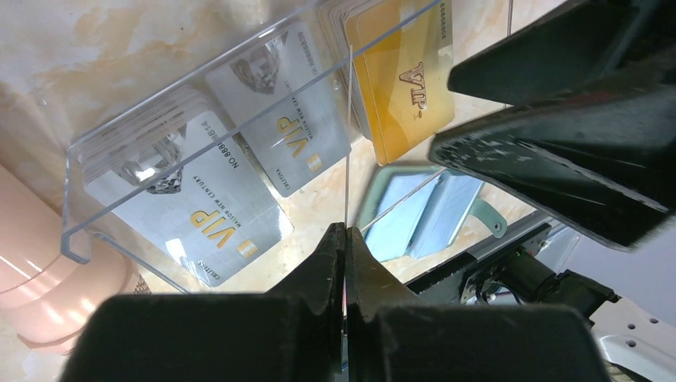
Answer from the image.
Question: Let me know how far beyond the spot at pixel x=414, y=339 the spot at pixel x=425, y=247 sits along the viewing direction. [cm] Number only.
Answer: 31.0

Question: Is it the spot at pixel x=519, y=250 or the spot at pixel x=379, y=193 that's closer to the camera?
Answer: spot at pixel x=379, y=193

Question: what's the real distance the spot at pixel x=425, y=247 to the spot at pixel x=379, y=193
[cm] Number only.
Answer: 10.5

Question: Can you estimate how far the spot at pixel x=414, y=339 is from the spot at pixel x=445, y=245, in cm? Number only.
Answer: 35.9

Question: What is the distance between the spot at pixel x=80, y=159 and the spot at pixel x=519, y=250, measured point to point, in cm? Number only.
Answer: 53.7

